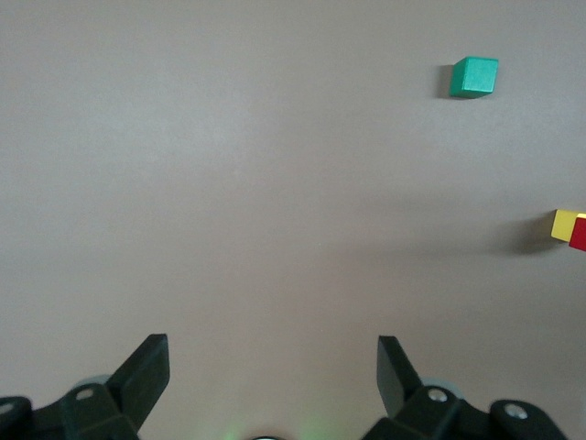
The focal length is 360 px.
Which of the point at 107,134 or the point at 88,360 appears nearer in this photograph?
the point at 107,134

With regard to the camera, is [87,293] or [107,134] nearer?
[107,134]

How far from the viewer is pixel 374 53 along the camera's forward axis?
575mm

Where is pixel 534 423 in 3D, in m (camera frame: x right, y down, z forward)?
(0.062, 0.052, 0.092)

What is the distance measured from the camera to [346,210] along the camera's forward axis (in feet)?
2.039

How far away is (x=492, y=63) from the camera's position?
532mm

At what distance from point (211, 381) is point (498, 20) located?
80.7cm

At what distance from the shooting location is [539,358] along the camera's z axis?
0.666 meters

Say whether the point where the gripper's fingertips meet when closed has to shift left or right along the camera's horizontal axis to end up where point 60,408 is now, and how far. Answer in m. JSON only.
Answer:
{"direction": "left", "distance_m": 0.061}

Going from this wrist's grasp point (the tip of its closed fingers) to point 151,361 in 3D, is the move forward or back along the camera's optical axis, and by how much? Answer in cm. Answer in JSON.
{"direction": "back", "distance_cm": 3.0}

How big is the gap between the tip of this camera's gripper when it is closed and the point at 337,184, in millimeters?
475

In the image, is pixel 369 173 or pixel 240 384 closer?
pixel 369 173

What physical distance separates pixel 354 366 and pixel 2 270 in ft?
2.235

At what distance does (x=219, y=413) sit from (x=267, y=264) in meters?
0.325

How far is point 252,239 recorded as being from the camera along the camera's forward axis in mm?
633

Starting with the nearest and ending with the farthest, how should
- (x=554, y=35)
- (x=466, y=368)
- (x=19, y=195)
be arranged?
(x=554, y=35)
(x=19, y=195)
(x=466, y=368)

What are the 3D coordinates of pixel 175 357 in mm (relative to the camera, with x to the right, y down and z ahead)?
(-231, 255, 677)

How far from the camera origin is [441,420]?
0.095 metres

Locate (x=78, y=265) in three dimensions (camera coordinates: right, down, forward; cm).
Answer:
(-40.0, 7.6, 64.7)

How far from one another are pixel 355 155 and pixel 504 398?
1.811 ft

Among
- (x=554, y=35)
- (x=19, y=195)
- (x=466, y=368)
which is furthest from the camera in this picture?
(x=466, y=368)

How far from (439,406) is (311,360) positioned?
610 mm

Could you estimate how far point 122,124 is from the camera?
1.970 feet

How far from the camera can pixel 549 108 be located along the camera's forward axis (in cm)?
58.6

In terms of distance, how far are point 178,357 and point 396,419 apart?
2.180ft

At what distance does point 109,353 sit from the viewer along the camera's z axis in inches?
26.70

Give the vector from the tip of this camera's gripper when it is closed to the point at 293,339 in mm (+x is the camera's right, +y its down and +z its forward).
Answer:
(6, 155, 502)
